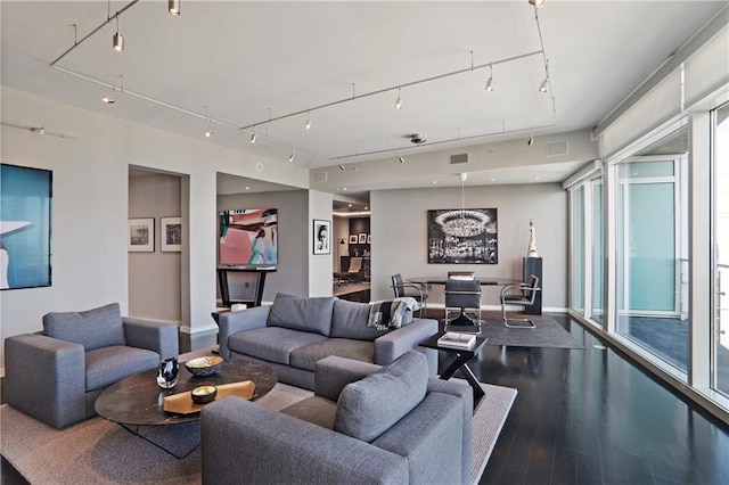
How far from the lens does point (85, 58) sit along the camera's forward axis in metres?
3.44

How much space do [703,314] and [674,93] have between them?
211 cm

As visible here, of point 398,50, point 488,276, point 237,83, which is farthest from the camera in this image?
point 488,276

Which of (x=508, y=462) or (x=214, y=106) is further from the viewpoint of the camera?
(x=214, y=106)

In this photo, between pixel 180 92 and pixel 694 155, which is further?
pixel 180 92

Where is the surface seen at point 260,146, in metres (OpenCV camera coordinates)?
(-1.88, -1.74, 6.63)

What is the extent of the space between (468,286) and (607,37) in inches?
148

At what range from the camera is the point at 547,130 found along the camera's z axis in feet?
18.9

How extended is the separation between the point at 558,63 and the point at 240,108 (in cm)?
367

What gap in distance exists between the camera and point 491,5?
268cm

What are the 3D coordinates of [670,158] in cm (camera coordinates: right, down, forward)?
(363, -99, 435)

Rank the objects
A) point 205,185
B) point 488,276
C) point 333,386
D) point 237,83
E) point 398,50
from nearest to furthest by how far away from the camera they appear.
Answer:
point 333,386 < point 398,50 < point 237,83 < point 205,185 < point 488,276

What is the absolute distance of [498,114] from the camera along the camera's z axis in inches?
196

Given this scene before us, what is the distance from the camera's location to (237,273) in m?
8.18

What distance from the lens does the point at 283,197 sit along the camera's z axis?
28.9ft

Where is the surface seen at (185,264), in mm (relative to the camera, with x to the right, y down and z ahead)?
(-2966, 367, 6066)

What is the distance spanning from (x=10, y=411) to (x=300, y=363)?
7.83 ft

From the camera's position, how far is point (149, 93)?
4215 mm

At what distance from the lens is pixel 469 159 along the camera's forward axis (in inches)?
263

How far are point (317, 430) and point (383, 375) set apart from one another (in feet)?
1.29

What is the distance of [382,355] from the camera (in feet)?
10.3

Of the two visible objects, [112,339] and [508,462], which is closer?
[508,462]

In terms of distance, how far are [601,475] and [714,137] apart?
10.3ft
